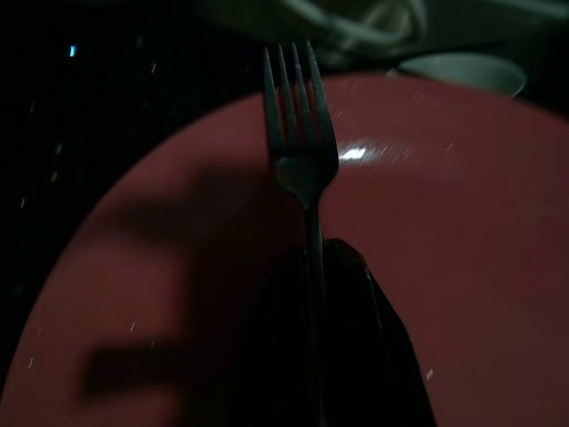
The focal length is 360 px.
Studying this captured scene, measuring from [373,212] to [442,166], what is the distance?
0.108 ft

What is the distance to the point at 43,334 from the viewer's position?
0.332 ft

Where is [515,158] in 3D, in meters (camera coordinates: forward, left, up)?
(0.130, -0.083, 0.018)

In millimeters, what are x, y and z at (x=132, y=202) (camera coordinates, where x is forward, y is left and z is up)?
(123, 52, 2)

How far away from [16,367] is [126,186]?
0.060 meters

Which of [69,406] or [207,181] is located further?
[207,181]

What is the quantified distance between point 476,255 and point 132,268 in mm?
113

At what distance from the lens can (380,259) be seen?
0.397ft

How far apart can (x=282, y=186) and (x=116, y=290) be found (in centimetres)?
6.1

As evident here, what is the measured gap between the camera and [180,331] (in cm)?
11.0

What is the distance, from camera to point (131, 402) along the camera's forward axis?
0.099 m

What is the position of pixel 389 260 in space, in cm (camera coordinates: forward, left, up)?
(12.1, -3.4, -1.7)

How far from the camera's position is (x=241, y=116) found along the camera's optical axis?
0.137 meters

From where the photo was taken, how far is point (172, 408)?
9.8cm

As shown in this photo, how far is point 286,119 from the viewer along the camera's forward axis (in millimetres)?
127

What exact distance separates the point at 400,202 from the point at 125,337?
3.99 inches

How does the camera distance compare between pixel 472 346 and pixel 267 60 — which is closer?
pixel 472 346

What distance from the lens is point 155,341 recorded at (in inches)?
4.24

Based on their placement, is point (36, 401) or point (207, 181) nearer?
point (36, 401)

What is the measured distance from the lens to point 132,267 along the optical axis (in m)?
0.116
